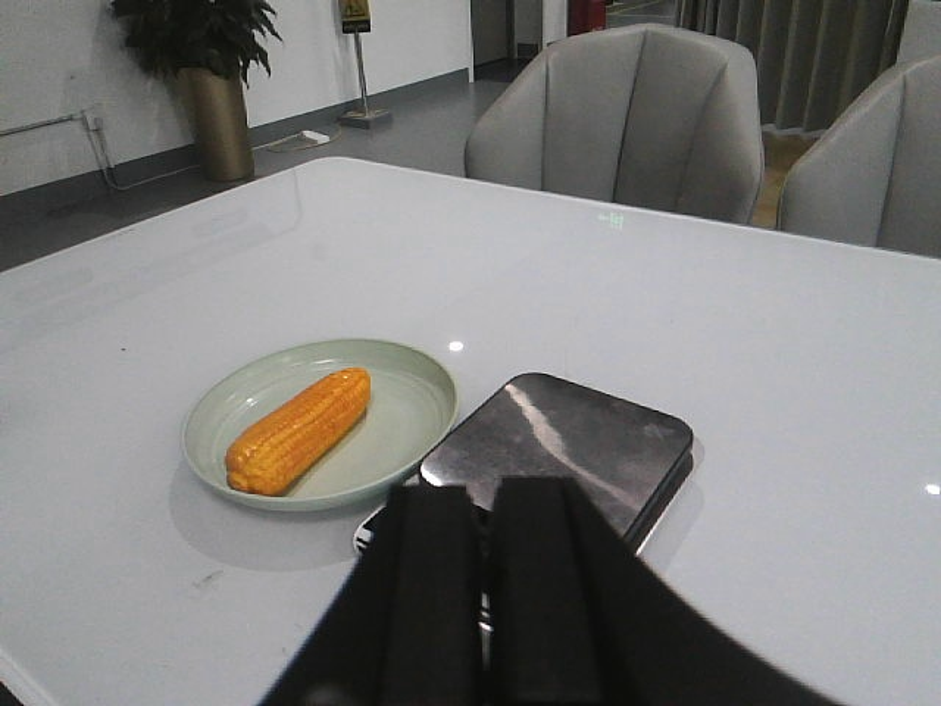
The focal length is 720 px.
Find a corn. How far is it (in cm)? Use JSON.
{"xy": [283, 444], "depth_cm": 47.2}
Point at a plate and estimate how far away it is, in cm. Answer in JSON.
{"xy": [413, 403], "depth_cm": 56.2}
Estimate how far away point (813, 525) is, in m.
0.448
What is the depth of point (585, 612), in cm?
8.3
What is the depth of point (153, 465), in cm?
53.0
